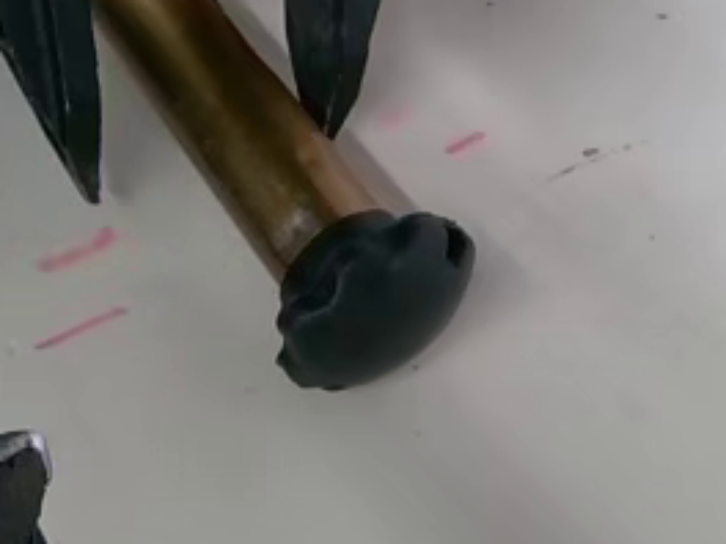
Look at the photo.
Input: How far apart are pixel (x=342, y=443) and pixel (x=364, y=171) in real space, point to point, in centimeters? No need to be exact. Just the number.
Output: 7
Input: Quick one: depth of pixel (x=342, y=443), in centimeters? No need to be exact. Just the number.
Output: 23
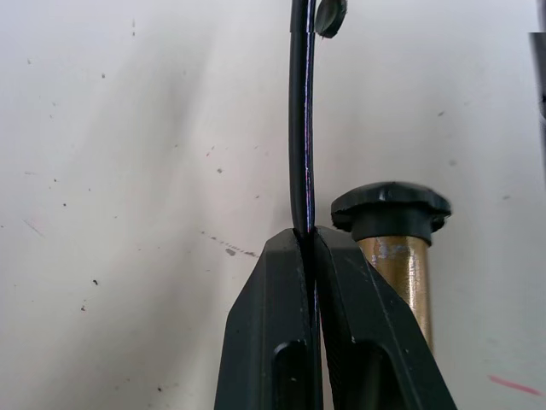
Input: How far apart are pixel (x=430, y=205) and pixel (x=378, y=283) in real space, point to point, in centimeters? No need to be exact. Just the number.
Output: 7
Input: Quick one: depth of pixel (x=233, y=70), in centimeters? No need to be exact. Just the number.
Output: 20
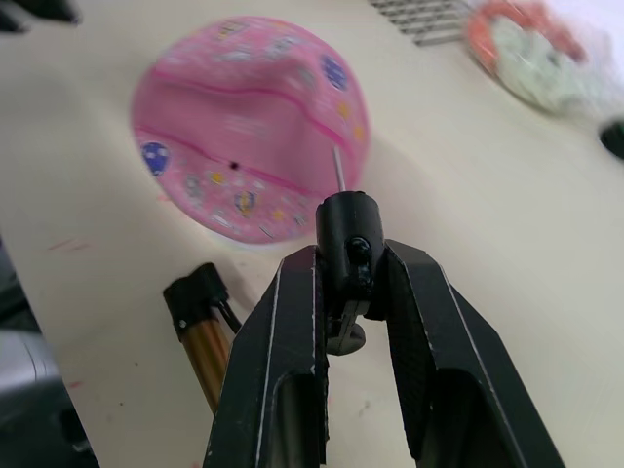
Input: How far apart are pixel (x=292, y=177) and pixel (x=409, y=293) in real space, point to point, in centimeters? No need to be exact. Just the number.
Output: 19
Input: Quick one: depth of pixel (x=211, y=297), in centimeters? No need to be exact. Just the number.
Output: 28
